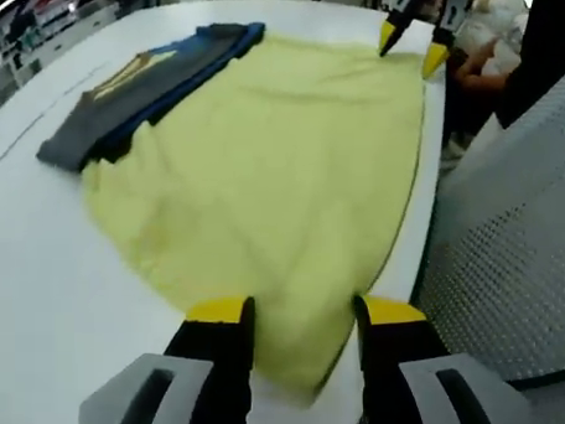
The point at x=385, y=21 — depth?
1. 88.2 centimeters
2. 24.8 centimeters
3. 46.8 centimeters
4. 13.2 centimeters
2
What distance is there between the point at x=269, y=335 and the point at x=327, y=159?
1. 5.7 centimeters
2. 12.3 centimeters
2
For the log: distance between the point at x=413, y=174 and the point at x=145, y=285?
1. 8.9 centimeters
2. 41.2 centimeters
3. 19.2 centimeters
3
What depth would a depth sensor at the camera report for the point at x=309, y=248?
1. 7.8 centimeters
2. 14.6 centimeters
2
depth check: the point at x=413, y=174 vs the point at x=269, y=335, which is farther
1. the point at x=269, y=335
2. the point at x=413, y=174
2
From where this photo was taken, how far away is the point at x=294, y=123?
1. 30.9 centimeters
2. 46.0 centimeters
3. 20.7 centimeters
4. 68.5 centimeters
3
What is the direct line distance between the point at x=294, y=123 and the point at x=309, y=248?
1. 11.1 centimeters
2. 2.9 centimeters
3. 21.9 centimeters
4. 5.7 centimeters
1
